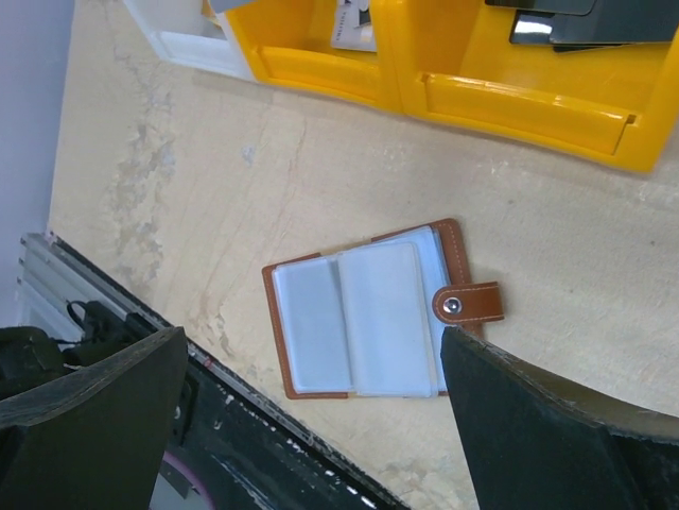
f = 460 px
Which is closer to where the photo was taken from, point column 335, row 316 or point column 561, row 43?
Point column 561, row 43.
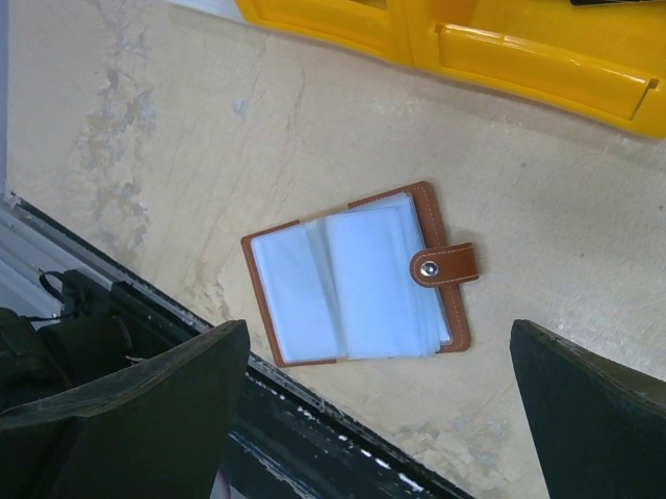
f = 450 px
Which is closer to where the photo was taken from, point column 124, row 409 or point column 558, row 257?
Point column 124, row 409.
